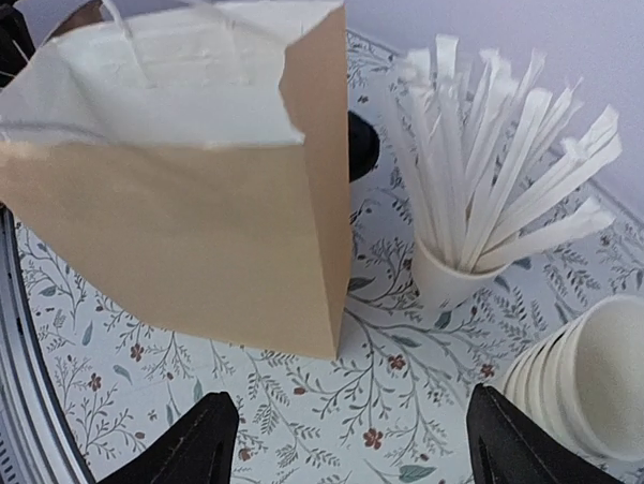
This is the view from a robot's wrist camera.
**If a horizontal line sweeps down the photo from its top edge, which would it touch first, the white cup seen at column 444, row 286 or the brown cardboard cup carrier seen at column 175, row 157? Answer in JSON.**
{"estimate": "the brown cardboard cup carrier"}

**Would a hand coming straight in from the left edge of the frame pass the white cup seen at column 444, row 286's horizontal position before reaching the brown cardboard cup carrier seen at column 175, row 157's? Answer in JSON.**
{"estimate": "no"}

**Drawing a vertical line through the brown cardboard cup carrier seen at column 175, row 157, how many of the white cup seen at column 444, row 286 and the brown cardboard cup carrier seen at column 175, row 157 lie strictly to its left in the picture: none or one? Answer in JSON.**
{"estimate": "none"}

